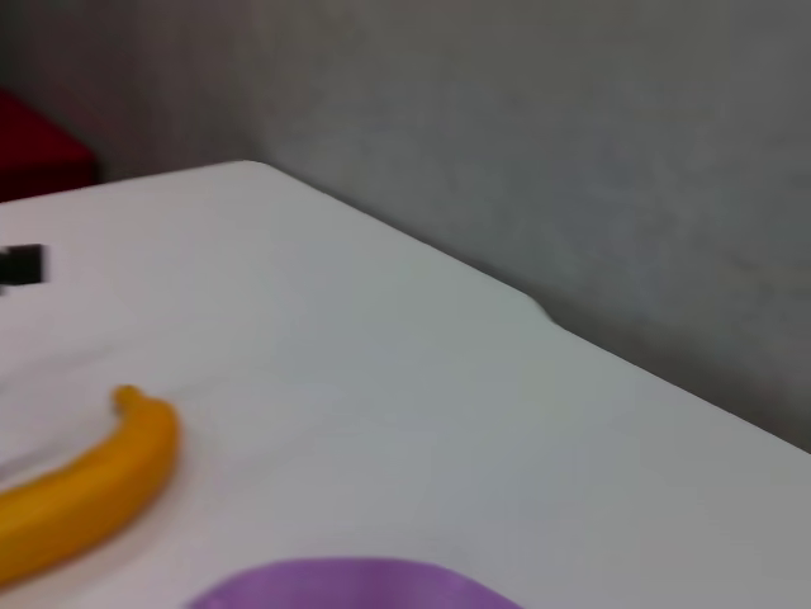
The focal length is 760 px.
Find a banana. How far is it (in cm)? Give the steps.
Position in the image: (89, 487)
Opposite edges: (59, 467), (118, 532)
Span in pixels = √((118 - 59)² + (532 - 467)²) = 88 px
True span ≈ 4.4 cm
Depth = focal length × true span / span in pixels = 760 × 4.4 / 88 = 38.0 cm
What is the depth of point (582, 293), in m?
0.67
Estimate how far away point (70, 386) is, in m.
0.49
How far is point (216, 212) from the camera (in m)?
0.77
